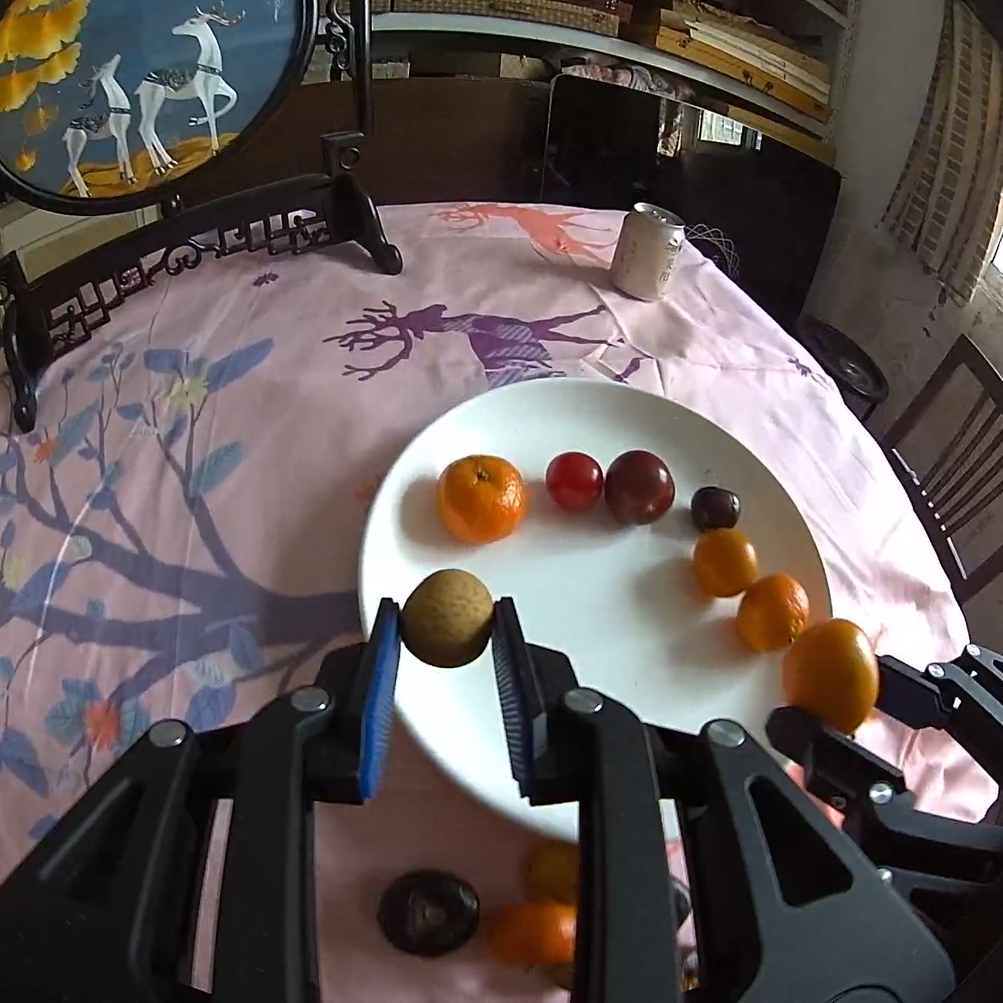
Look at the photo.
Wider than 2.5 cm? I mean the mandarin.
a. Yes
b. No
a.
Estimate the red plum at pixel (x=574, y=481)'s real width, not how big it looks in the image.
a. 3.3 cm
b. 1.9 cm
a.
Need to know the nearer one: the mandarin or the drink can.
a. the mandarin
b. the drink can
a.
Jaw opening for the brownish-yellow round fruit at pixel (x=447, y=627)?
2.3 cm.
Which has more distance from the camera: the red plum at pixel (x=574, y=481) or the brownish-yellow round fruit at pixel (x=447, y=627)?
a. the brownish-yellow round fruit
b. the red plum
b.
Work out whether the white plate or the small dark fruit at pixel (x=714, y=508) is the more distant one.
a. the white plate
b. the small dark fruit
a.
